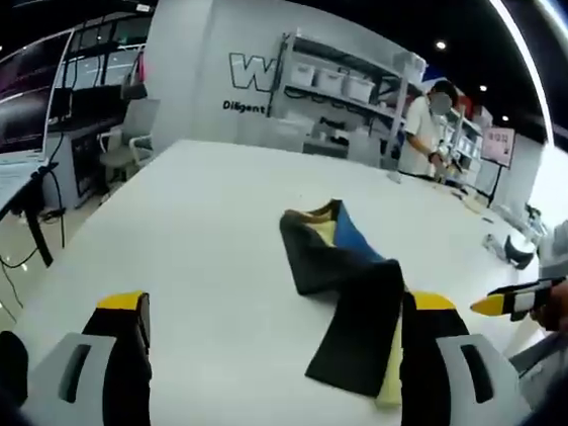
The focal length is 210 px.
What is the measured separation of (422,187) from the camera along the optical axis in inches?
44.29

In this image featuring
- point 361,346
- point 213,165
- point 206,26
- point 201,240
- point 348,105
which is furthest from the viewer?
point 348,105

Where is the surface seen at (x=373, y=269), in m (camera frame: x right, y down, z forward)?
(0.110, 0.071, 0.242)

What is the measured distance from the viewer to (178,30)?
1.58 m

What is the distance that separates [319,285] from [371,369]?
0.14m

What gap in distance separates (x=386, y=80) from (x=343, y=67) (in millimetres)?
765

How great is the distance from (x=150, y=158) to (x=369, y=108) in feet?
7.75

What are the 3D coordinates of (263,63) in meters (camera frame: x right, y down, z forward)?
(-0.241, -1.838, 2.168)

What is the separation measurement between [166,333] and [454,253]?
66.7cm

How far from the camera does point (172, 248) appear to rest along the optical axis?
30.4cm

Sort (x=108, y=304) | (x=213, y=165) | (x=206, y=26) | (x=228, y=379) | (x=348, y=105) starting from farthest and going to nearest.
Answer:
1. (x=348, y=105)
2. (x=206, y=26)
3. (x=213, y=165)
4. (x=228, y=379)
5. (x=108, y=304)

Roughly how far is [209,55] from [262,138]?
1.69 meters

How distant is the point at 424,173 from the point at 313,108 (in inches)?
68.39

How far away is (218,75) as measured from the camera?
2110 mm

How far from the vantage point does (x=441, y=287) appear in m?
0.32

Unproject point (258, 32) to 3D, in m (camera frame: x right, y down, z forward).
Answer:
(-0.297, -2.212, 1.941)

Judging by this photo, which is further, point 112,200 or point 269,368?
point 112,200

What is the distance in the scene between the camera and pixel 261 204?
0.50 m

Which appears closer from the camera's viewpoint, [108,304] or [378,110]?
[108,304]

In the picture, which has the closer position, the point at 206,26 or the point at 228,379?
the point at 228,379

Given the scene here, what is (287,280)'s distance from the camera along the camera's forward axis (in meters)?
0.30

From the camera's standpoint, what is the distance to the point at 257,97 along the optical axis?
7.784ft

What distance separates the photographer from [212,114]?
2.34 meters
